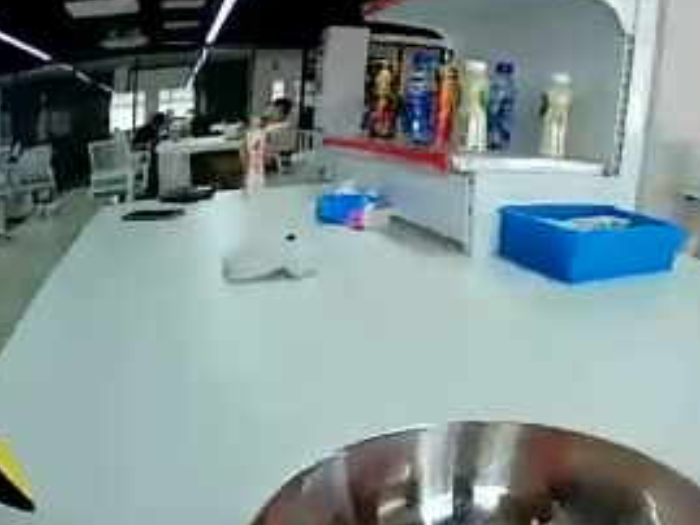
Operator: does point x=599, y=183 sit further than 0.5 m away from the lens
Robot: Yes
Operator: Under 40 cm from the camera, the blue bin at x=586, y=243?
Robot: No
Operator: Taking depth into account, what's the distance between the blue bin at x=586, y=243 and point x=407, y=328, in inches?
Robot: 13.1 in
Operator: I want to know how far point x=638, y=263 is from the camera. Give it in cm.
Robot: 80.8 cm
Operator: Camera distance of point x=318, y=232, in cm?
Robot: 111.6 cm
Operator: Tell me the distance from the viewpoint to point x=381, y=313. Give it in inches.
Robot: 25.9 in
